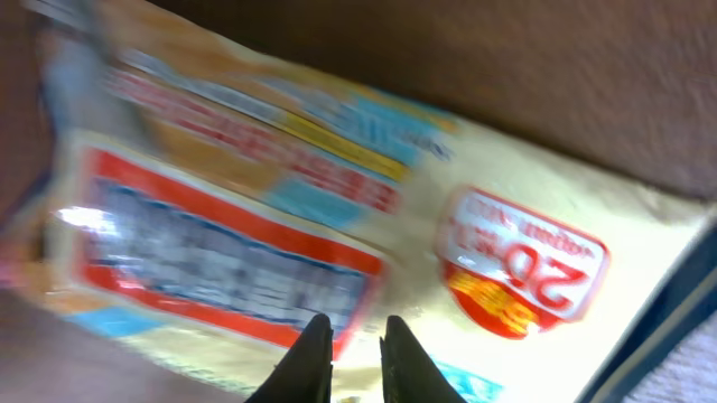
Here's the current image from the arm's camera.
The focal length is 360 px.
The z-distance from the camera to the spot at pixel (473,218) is 0.111 meters.
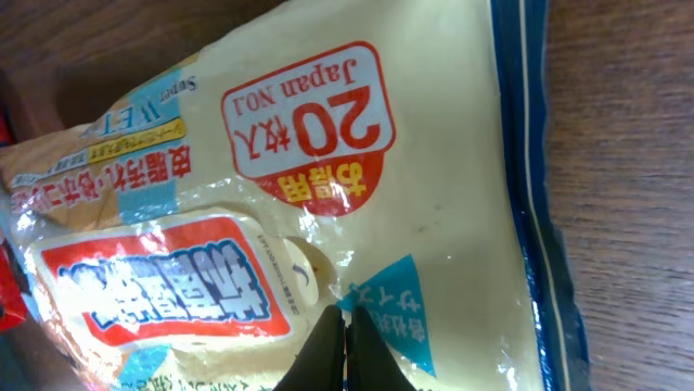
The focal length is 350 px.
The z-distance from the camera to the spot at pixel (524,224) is 0.077 meters.
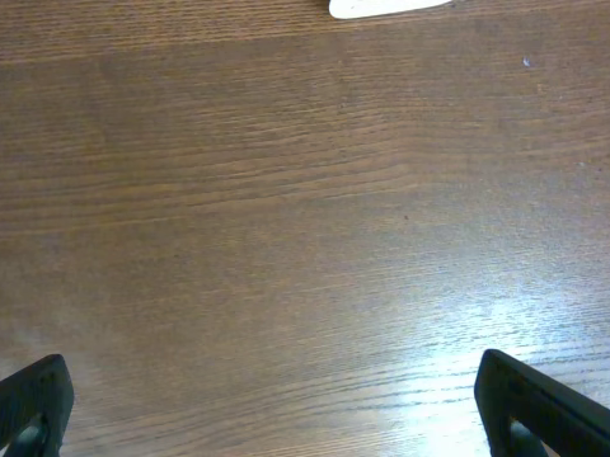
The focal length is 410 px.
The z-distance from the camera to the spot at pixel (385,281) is 0.295 meters.
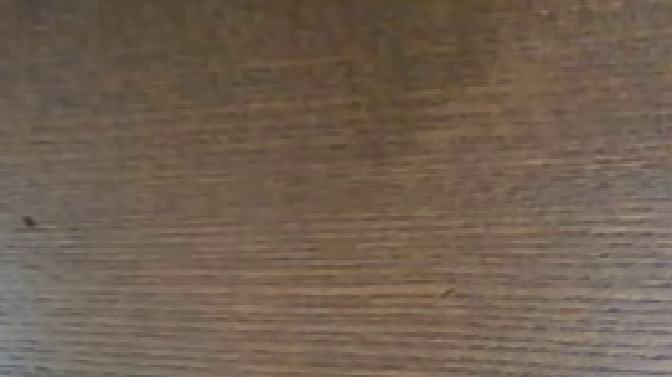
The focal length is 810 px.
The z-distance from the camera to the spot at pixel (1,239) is 0.187 meters.
